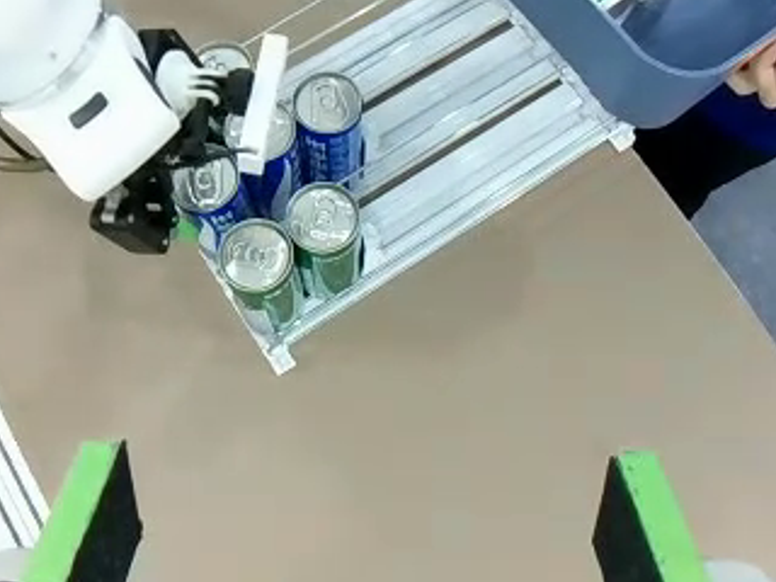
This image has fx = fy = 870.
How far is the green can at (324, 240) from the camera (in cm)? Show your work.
Physical size ≈ 4.4 cm
Endpoints: (295, 245), (360, 234)
Apparent size = √((360 - 295)² + (245 - 234)²) = 66 px
Depth = focal length × physical size / apparent size = 870 × 4.4 / 66 = 58.0 cm
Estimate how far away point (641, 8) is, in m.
0.551
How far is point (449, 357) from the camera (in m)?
0.703
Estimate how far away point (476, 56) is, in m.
0.793
